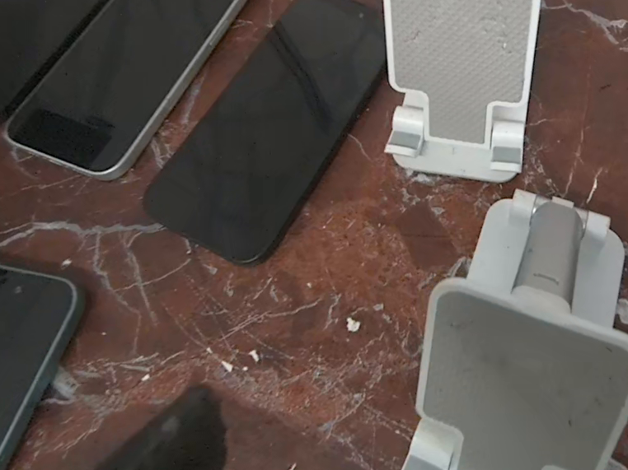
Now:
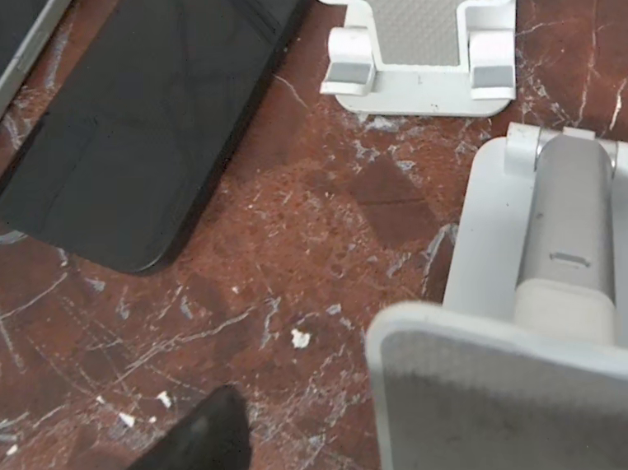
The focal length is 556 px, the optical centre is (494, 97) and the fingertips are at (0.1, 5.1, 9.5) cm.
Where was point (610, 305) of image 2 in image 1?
[568, 307]
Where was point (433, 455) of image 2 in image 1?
[452, 383]
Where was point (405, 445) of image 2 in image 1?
[437, 373]
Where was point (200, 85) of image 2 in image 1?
[296, 133]
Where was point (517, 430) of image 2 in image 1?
[506, 364]
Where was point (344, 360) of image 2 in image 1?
[382, 343]
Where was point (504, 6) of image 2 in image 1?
[520, 107]
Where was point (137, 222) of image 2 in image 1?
[244, 227]
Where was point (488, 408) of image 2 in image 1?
[489, 347]
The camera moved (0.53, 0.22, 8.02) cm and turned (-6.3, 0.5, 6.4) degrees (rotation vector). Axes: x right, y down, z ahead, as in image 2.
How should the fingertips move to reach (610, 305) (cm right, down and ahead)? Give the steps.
Match in image 1: (568, 307)
Lens distortion: small, but non-square pixels can throw off triangulation
Depth ≈ 11.4 cm
Right of the camera ≈ 2.4 cm
Down from the camera ≈ 4.0 cm
From the fingertips = (right, down, depth) - fingertips = (2.4, 4.0, 11.4) - (0.1, 5.1, 9.5) = (2.3, -1.1, 1.9) cm
Between the fingers? no
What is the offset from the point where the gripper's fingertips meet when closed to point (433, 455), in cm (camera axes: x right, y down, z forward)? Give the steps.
Match in image 1: (452, 383)
Lens distortion: small
Without the rotation = (452, 383) rotated by (6.3, -0.5, -6.4) degrees = (477, 313)
Shift in y = 313 - 455 = -142 px
Pixels from centre = 313 - 97 = 216 px
Depth = (focal length * move down - pixels from centre * move ahead) / shift = (556 * 0.22 - 216 * 8.02) / (-142) = (122.32 - 1732.32) / (-142) = -1610 / (-142) = 11.3 cm
Right of the camera ≈ -1.2 cm
Down from the camera ≈ 6.8 cm
From the fingertips = (right, down, depth) - fingertips = (-1.2, 6.8, 11.3) - (0.1, 5.1, 9.5) = (-1.3, 1.7, 1.8) cm
Between the fingers? no
